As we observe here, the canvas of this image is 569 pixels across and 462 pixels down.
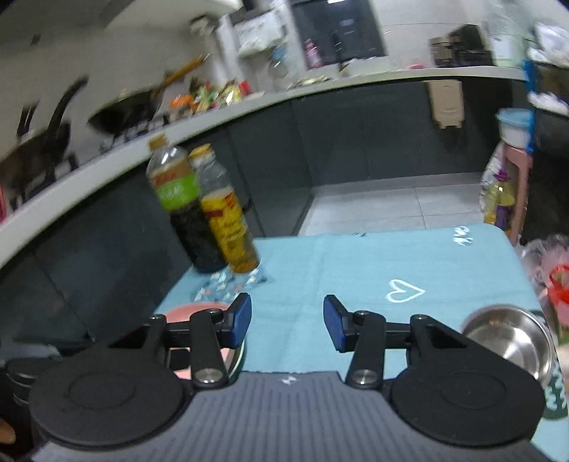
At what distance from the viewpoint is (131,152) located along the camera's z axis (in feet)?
1.540

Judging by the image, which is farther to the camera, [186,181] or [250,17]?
[250,17]

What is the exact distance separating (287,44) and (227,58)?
19.92 inches

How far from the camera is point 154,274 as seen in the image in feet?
1.811

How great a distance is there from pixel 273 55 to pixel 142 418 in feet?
7.102

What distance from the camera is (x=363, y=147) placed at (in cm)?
149.5

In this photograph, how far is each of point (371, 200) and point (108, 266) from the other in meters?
1.466

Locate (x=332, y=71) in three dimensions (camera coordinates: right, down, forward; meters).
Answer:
(0.348, -1.234, 1.691)

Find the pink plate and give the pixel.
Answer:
(185,311)

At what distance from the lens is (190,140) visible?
2.213ft

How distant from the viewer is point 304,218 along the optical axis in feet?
5.246

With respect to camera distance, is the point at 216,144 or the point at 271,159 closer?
the point at 216,144

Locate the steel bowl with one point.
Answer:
[509,341]

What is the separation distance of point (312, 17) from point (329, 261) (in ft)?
6.883

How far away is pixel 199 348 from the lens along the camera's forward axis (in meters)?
0.069

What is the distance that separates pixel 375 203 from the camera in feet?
4.995

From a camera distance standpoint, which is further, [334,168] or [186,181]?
[334,168]

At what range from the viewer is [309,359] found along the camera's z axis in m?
0.269

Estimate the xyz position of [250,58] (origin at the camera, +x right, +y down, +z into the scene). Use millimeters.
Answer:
(-282, -1421, 1757)
